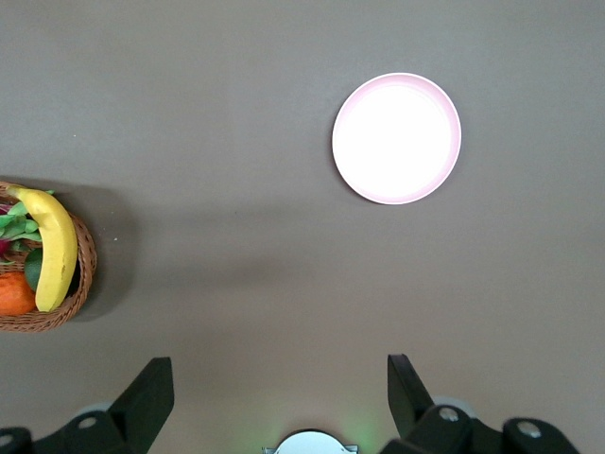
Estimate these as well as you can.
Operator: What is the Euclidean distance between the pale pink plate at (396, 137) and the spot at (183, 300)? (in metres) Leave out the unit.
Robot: 0.455
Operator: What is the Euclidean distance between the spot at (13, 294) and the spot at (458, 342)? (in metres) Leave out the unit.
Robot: 0.746
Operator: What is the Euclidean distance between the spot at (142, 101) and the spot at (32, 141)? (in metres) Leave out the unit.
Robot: 0.197
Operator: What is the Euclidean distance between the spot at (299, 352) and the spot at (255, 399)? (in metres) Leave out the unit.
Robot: 0.130
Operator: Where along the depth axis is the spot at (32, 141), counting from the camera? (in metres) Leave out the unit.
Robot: 0.593
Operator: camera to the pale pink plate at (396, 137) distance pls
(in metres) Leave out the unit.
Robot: 0.575
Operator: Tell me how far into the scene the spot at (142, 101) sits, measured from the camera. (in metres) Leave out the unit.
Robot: 0.576
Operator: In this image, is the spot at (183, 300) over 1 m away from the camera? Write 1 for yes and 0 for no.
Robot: 0
